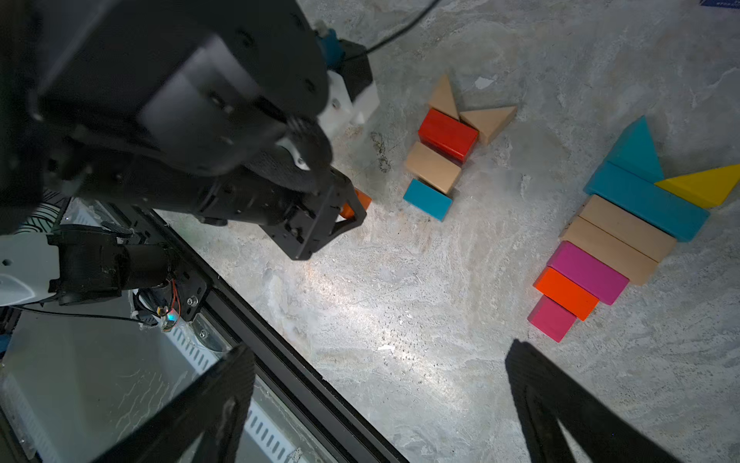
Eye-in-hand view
Question: Measuring in pixels up from the bottom edge of the photo, is the pink cube located at (548, 317) at a lesser height than the red block located at (445, 134)?
Answer: yes

Question: If the camera had to dodge the teal block located at (671, 214), which way should it dodge, left or right?
Answer: left

Question: Which direction, right or left from the camera's perspective, does the red block located at (445, 134) travel if someone pushes it directly toward the teal block located at (671, 214)?
Answer: right

Question: If columns are counted from the image's right edge, is the tan block located at (620, 256)'s column number minus the red block located at (445, 134)'s positive or negative?
Answer: negative

